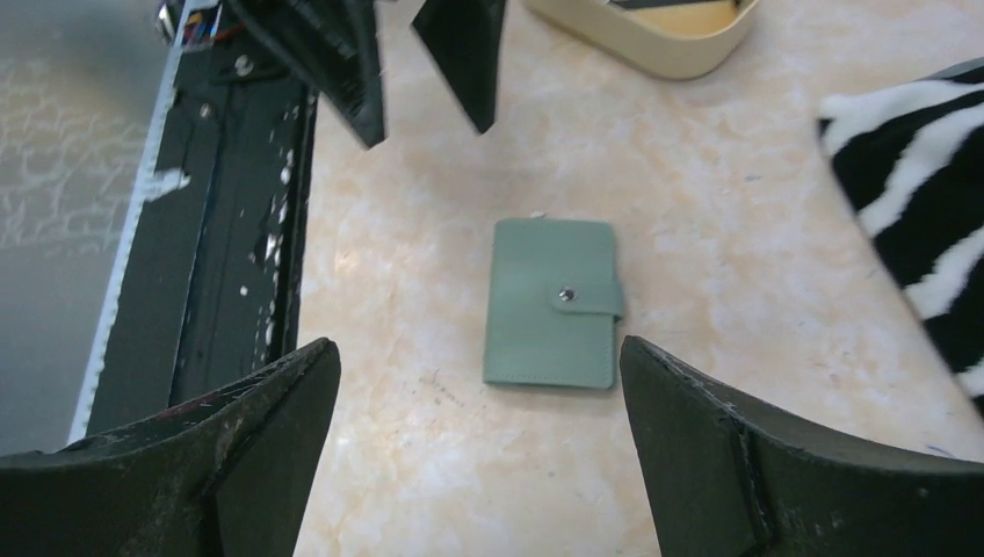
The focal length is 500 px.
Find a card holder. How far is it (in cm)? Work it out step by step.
Location: (555, 289)
Edges: (489, 299), (623, 307)
Size in the image = √((623 - 489)² + (307 - 299)²) = 134 px
Real size ≈ 8.0 cm
Distance = focal length · real size / size in the image = 500 · 8.0 / 134 = 29.9 cm
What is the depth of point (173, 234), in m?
0.36
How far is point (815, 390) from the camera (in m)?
0.28
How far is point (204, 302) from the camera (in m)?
0.34
